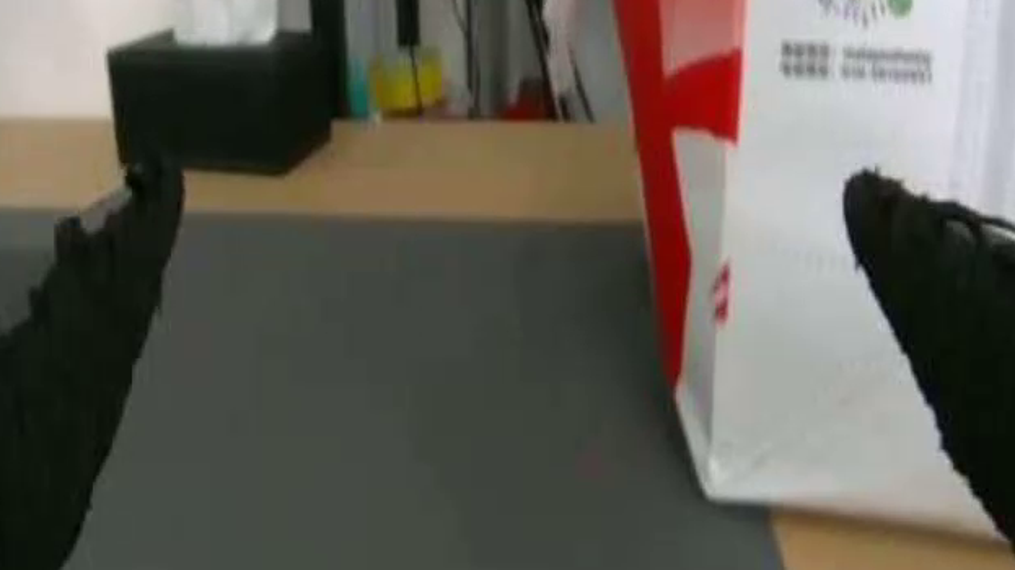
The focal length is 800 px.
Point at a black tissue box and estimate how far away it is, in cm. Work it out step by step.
Pixel: (230, 109)
Endpoints: (113, 103), (331, 103)
Span in the image = 331 - 113 = 218 px
Physical span: about 22.6 cm
Distance from the camera = focal length * physical span / span in the image = 800 * 22.6 / 218 = 82.9 cm
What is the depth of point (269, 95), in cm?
78.0
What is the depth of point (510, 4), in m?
2.949
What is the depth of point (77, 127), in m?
0.974
